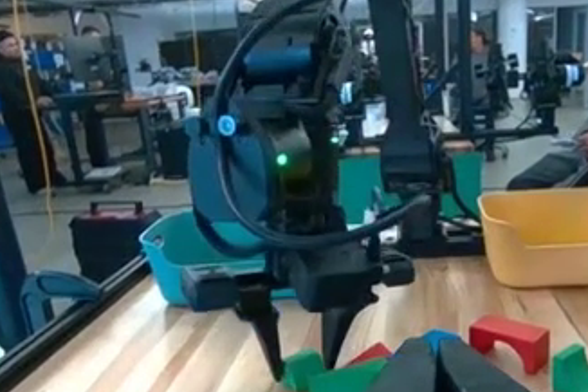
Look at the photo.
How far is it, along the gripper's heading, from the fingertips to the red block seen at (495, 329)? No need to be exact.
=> about 337 mm
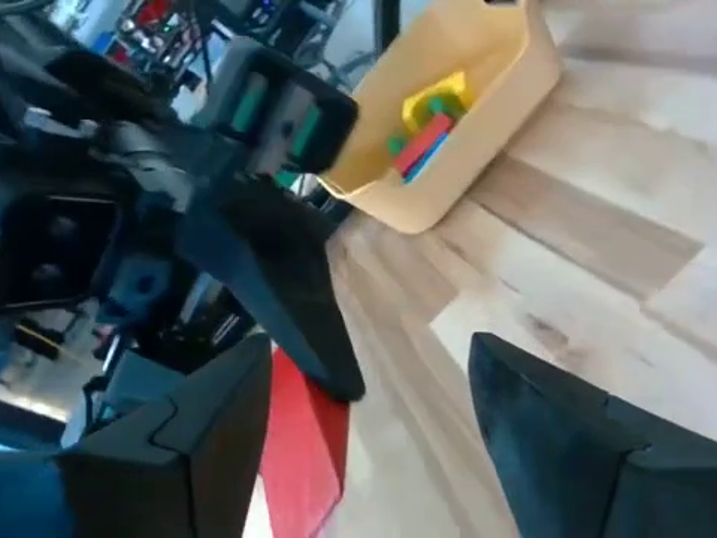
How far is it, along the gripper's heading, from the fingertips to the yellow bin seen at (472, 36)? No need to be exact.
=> about 384 mm
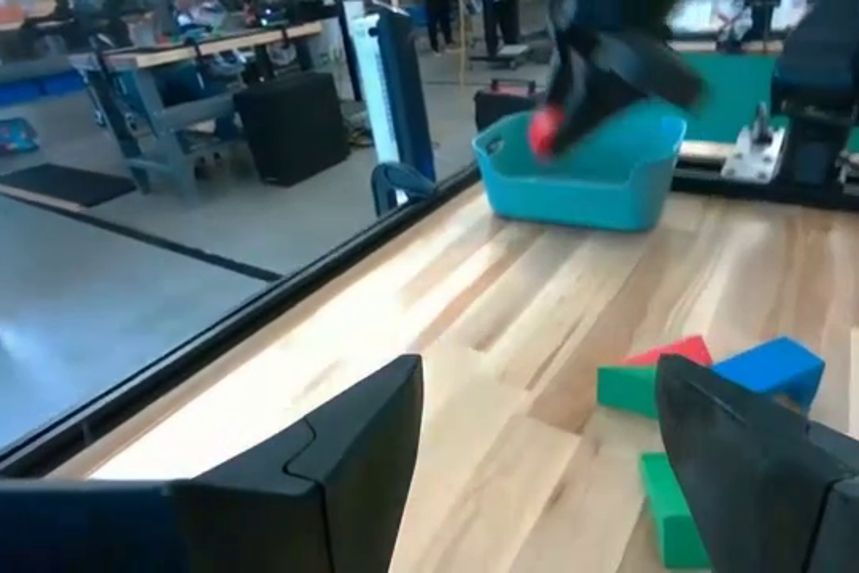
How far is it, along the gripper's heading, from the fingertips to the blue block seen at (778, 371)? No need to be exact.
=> about 160 mm
